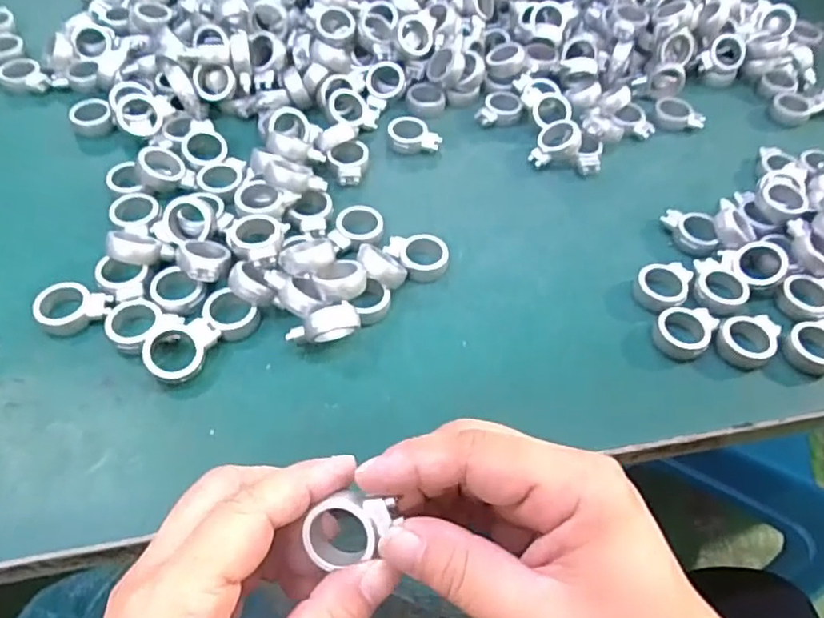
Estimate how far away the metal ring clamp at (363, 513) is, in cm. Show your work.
Edges: (303, 520), (401, 519)
Actual span ≈ 3.3 cm
Apparent span = √((401 - 303)² + (520 - 519)²) = 98 px
Focal length ≈ 620 px
Depth = focal length · actual span / apparent span = 620 · 3.3 / 98 = 20.9 cm
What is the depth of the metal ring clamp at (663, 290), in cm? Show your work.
Edges: (633, 287), (689, 287)
Actual span ≈ 3.0 cm
Apparent span = 689 - 633 = 56 px
Depth = focal length · actual span / apparent span = 620 · 3.0 / 56 = 33.2 cm
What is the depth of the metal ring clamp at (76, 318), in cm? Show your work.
Edges: (32, 307), (111, 307)
Actual span ≈ 3.8 cm
Apparent span = 111 - 32 = 79 px
Depth = focal length · actual span / apparent span = 620 · 3.8 / 79 = 29.8 cm
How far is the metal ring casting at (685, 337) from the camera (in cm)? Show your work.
Edges: (652, 330), (716, 329)
Actual span ≈ 3.2 cm
Apparent span = √((716 - 652)² + (330 - 329)²) = 64 px
Depth = focal length · actual span / apparent span = 620 · 3.2 / 64 = 31.0 cm
